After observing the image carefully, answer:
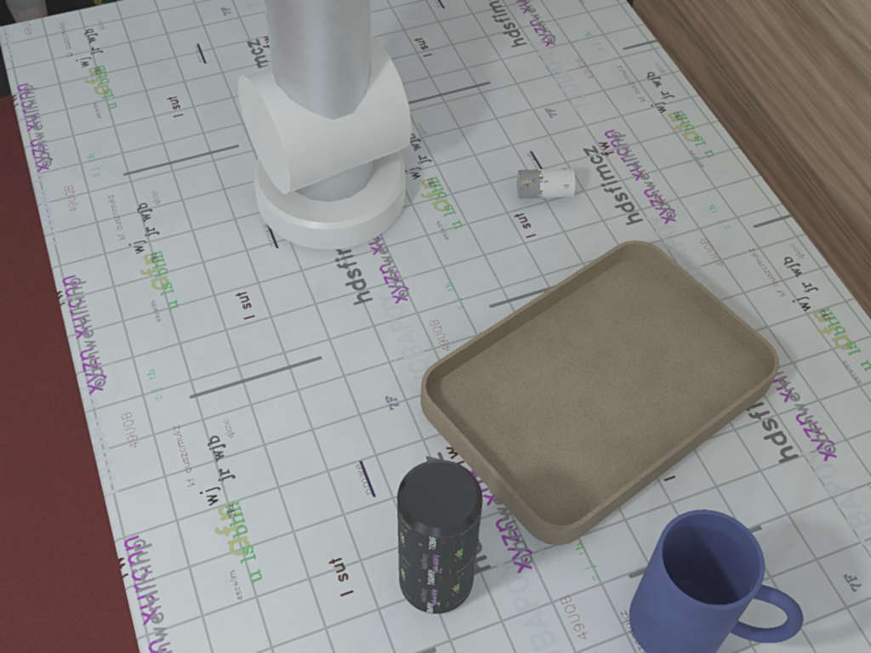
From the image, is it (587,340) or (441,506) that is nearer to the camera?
(441,506)

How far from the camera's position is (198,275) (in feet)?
3.037

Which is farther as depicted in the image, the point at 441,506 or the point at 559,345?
the point at 559,345

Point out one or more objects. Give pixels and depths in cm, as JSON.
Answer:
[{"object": "can", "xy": [438, 535], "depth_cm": 64.7}, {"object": "mug", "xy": [707, 576], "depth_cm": 74.7}]

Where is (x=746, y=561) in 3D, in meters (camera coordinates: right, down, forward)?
(0.200, 0.151, 0.690)

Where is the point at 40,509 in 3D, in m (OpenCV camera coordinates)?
(-0.548, 0.254, 1.488)

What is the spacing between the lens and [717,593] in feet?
2.456

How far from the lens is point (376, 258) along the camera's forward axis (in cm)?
94.1

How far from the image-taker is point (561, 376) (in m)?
0.868

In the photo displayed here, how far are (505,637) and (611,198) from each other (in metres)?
0.428

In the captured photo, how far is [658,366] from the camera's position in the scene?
2.872ft

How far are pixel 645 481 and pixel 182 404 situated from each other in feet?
1.195

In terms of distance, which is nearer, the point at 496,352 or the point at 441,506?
the point at 441,506

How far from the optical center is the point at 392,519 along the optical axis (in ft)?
2.609

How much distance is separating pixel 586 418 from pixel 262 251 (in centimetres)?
32.0

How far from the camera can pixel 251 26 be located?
3.675ft

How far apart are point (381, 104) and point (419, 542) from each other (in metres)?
0.376

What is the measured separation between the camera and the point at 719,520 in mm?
688
